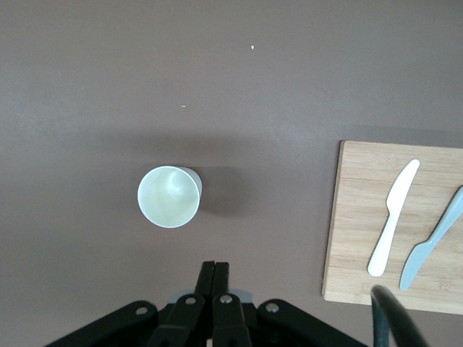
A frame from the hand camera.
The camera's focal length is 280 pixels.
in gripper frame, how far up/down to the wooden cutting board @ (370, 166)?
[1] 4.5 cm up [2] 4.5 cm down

1

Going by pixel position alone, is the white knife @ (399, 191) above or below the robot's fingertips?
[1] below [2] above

2

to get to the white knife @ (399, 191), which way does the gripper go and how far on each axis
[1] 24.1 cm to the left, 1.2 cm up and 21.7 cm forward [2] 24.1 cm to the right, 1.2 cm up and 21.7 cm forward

2

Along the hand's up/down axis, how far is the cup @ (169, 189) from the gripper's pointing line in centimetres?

1.0 cm up

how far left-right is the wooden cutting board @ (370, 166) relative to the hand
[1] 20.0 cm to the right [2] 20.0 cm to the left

1

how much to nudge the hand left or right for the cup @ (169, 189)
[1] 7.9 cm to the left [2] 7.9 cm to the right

1

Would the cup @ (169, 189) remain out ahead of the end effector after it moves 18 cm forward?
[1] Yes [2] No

1

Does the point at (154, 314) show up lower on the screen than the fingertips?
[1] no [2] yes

2

